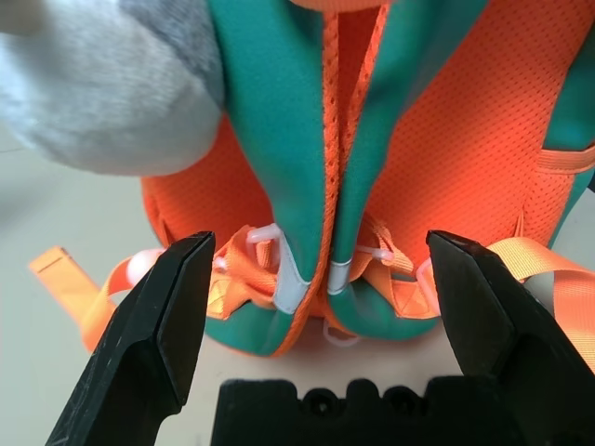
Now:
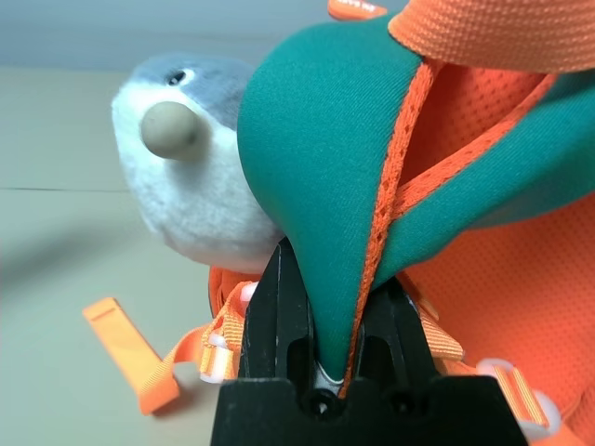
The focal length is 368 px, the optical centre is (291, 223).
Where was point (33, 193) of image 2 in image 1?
out of view
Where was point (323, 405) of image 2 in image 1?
on the gripper
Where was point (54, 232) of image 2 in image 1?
out of view
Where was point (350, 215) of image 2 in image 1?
moved
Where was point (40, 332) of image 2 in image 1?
out of view
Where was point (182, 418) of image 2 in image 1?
hidden
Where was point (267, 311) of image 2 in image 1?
on the gripper
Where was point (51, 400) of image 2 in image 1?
out of view
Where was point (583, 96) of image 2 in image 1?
out of view
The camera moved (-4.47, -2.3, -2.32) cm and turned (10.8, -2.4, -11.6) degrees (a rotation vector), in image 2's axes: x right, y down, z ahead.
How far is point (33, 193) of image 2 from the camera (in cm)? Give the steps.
In image 1: out of view, so can't triangulate
Estimated depth ~ 47.4 cm
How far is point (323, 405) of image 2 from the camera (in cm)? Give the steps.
In image 1: it moves with the camera, so can't triangulate
Estimated depth ~ 6.4 cm
